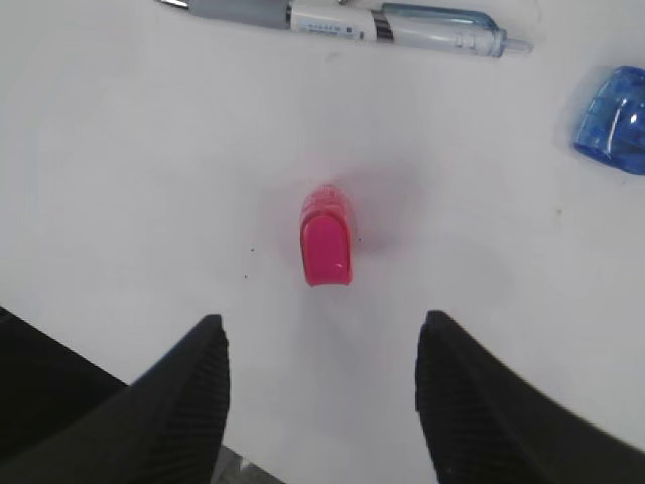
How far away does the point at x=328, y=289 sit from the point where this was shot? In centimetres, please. Somewhere near 23.1 centimetres.
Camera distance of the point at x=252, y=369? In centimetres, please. 24.4 centimetres.
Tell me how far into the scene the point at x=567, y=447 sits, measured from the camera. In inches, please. That's 2.6 inches.
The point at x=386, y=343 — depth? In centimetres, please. It's roughly 23.6 centimetres from the lens.
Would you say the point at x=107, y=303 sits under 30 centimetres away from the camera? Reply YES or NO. YES
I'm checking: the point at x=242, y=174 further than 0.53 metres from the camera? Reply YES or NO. NO
